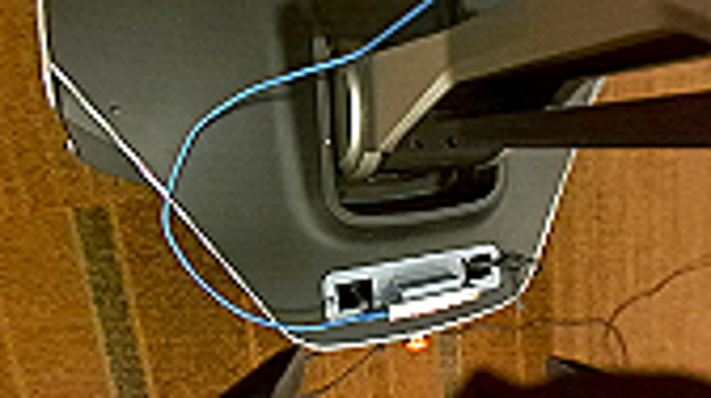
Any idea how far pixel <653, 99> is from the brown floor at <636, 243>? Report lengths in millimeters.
Roughly 1138 mm
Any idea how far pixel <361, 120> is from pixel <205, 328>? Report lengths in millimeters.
Roughly 564 mm
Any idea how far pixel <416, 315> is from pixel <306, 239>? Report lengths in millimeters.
Roughly 161 mm
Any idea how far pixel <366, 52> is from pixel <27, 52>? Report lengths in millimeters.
Roughly 553 mm
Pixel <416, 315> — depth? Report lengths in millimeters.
Roughly 445 mm
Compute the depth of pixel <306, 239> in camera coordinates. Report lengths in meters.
Roughly 0.393 m
